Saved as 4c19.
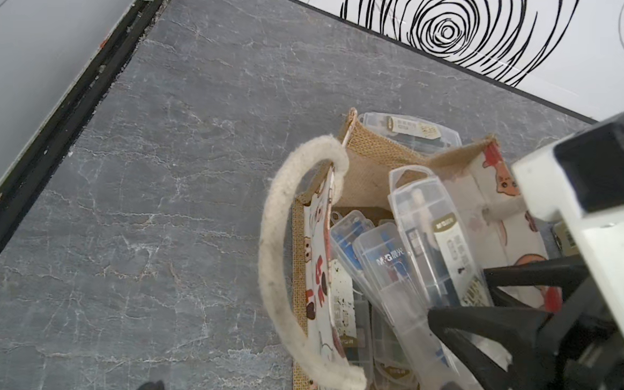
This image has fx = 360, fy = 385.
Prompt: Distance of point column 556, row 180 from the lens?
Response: 15.6 centimetres

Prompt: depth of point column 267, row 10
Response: 49.9 centimetres

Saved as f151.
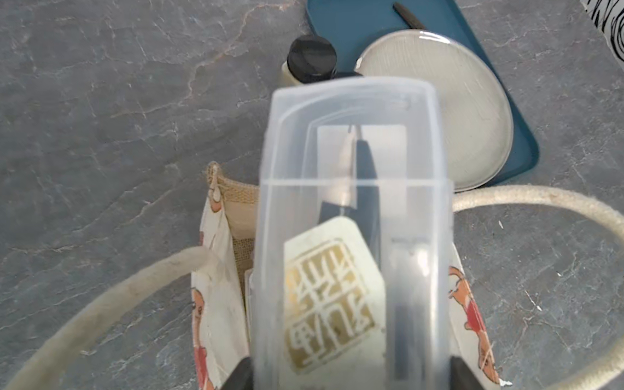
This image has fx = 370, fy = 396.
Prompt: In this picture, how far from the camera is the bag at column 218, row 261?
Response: 22.7 centimetres

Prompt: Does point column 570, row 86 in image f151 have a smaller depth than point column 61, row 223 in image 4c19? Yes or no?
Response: No

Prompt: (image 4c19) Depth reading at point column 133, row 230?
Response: 33.6 centimetres

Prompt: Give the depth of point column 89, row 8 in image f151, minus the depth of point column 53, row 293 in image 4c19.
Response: 11.7 centimetres

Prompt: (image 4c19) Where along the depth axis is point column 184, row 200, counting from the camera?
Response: 35.9 centimetres

